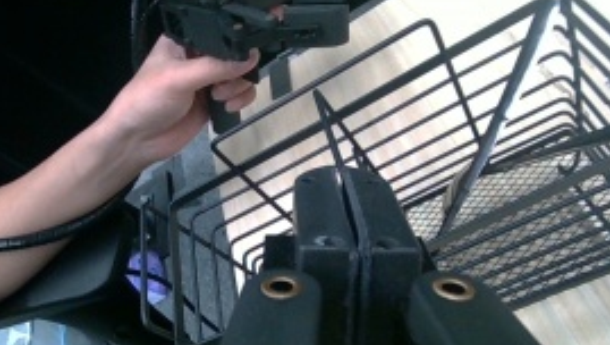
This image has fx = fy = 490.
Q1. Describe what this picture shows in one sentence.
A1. A black gripper points toward black wire baskets above a light wood-look surface, while a person's hand holds a black device at the upper left.

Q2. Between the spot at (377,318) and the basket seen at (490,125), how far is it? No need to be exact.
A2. 0.17 meters

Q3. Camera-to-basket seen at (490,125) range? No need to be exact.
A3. 0.23 meters

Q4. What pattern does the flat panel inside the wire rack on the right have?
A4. A fine crisscross mesh

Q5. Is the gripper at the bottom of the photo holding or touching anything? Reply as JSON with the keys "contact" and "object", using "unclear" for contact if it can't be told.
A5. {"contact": "yes", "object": "black wire basket"}

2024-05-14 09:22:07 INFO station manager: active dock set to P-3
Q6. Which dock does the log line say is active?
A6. P-3

